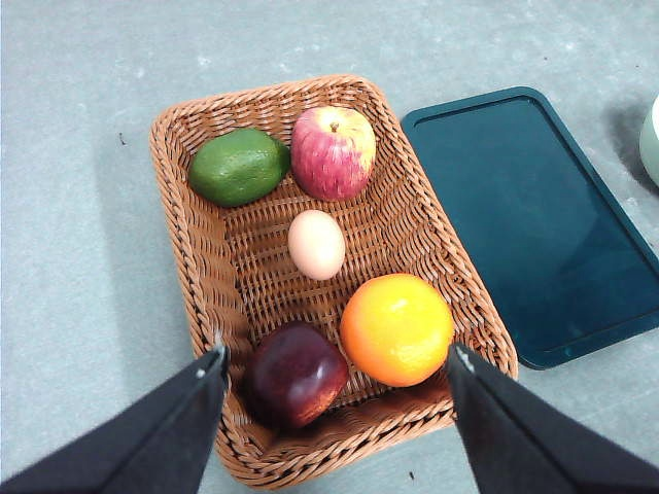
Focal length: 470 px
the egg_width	4 centimeters
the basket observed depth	33 centimeters
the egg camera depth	35 centimeters
